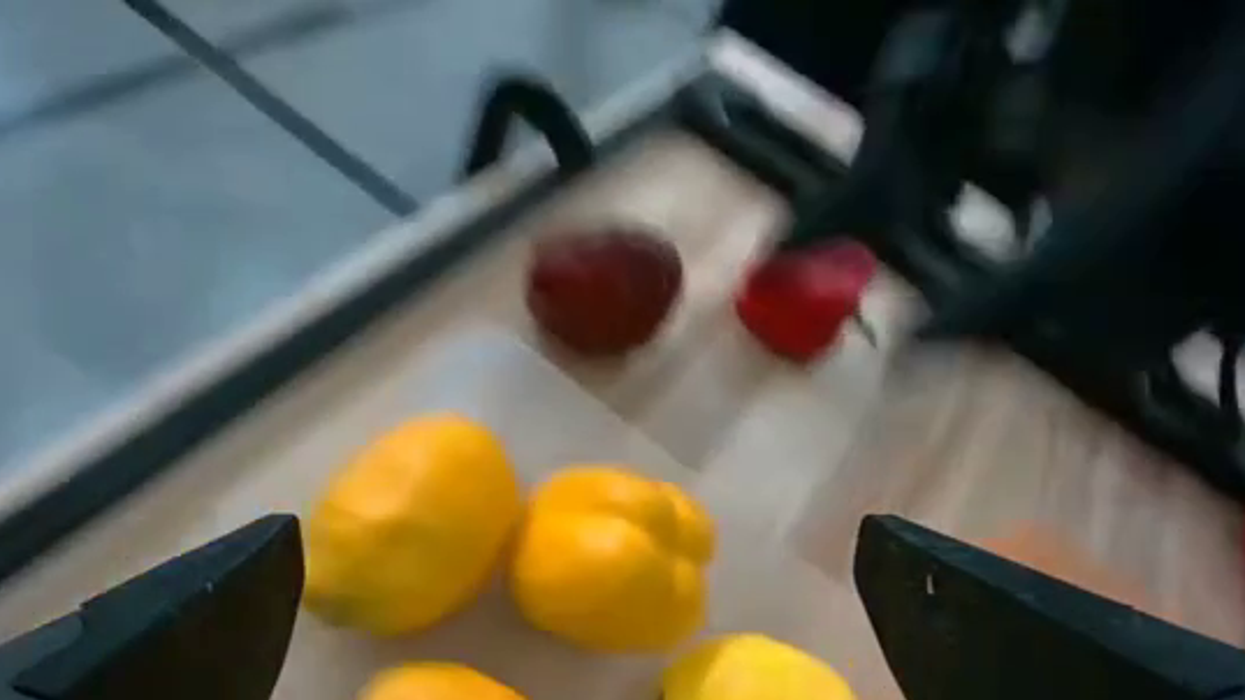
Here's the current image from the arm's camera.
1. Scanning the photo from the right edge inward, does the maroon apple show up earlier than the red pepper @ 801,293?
No
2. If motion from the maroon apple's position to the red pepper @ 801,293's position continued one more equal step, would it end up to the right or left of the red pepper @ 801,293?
Right
